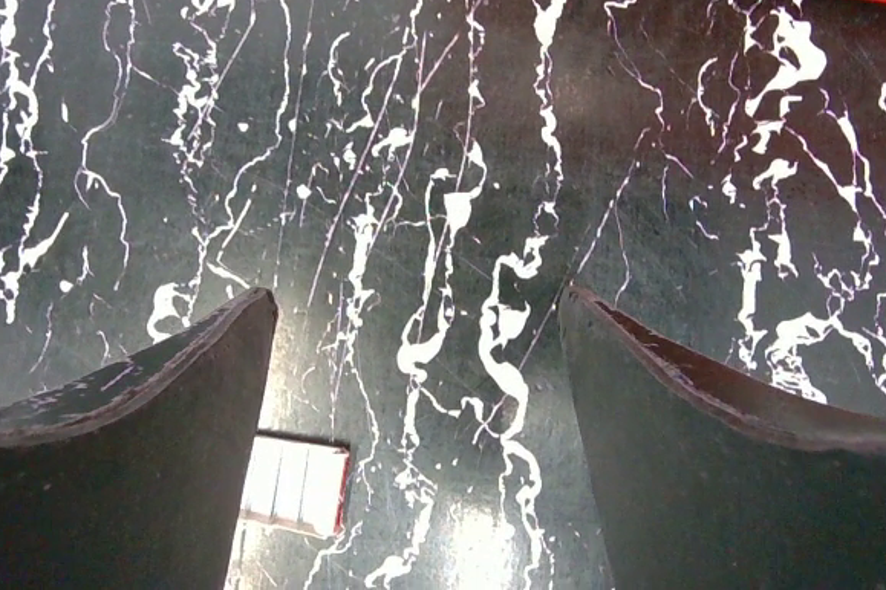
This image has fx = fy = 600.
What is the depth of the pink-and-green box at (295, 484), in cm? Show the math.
True size: about 4.4 cm
Endpoints: (288, 529), (304, 436)
Size in the image = sqrt((304 - 288)^2 + (529 - 436)^2) = 94 px
Depth = focal length * true size / size in the image = 600 * 4.4 / 94 = 28.1 cm
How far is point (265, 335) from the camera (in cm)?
14.2
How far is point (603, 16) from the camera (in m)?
0.31
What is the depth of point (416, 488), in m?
0.29
